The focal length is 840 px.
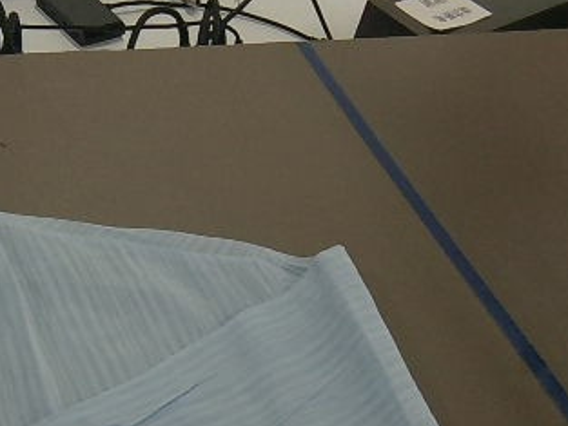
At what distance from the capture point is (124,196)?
1.394 ft

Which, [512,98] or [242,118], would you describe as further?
[512,98]

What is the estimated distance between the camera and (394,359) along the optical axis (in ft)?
1.209

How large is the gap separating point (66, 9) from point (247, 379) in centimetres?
46.2

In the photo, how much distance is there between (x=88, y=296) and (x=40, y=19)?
41.5 cm

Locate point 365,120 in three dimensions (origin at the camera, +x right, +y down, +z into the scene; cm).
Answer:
(4.9, -5.6, 53.3)

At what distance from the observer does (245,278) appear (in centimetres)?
40.1

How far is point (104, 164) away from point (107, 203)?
1.22 inches

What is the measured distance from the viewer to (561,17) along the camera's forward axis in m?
0.832

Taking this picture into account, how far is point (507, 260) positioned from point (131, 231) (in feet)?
0.664

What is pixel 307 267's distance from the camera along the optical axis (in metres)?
0.422

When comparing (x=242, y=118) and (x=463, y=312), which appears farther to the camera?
(x=242, y=118)

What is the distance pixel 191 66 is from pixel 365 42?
140mm

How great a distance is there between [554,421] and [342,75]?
0.879 ft

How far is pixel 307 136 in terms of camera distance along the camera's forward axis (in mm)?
504

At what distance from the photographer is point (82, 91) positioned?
1.578 ft

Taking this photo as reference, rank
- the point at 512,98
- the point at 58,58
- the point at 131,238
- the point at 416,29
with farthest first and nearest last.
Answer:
the point at 416,29 → the point at 512,98 → the point at 58,58 → the point at 131,238

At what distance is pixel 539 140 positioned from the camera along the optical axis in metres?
0.564

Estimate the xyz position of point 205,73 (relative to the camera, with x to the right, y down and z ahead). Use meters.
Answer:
(-0.049, -0.086, 0.527)

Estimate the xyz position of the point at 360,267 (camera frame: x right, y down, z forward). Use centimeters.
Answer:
(3.8, 2.8, 43.2)

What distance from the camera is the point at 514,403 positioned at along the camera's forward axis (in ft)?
1.282

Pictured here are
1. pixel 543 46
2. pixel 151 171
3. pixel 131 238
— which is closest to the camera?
pixel 131 238
